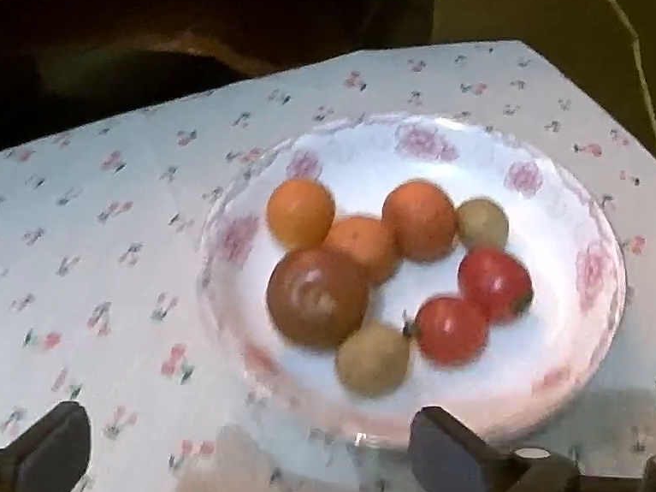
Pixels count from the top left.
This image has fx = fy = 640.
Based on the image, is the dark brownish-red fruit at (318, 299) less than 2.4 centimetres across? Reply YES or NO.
NO.

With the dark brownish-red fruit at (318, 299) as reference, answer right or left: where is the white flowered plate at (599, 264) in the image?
Right.

